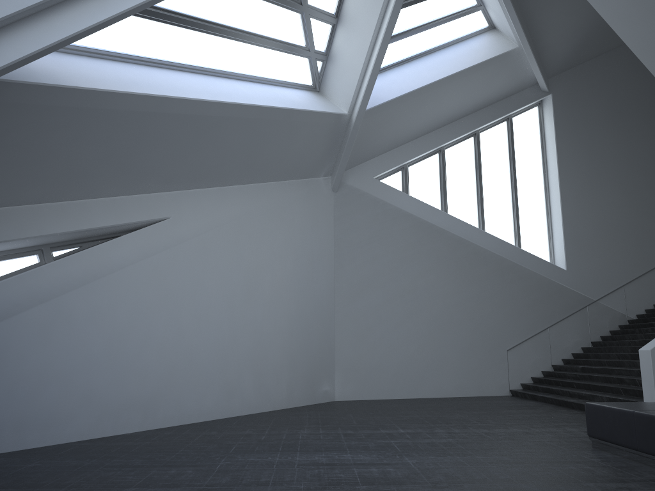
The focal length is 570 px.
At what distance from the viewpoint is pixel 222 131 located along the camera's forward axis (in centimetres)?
1052

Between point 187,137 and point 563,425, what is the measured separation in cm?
812

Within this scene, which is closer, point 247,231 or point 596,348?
point 247,231

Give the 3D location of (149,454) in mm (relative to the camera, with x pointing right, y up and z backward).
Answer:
(-2197, -2593, -7022)

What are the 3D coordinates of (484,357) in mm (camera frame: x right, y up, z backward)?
(4472, -3179, -16156)

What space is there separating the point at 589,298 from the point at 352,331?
7936mm

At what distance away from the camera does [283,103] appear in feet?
38.7

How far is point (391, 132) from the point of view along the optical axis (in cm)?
1575

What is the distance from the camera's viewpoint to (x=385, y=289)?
1559 centimetres

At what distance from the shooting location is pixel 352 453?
706cm

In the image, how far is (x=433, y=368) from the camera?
15607mm

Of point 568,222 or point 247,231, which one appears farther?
point 568,222

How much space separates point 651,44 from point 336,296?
8965 mm

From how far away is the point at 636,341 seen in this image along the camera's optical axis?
14.9 metres

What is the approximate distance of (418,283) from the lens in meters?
15.9

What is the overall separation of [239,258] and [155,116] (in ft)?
12.3

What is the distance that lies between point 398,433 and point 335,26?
8.93m

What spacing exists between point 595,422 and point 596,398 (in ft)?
17.6

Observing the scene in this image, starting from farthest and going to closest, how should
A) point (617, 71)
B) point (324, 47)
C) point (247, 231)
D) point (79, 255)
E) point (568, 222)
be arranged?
point (617, 71), point (568, 222), point (324, 47), point (247, 231), point (79, 255)

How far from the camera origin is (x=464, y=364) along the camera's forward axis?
52.2 ft

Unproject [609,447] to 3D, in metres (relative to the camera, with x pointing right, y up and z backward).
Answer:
(3.50, -2.50, -7.02)

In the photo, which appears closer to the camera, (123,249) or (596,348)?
(123,249)

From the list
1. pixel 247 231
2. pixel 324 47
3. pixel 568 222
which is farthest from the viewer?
pixel 568 222
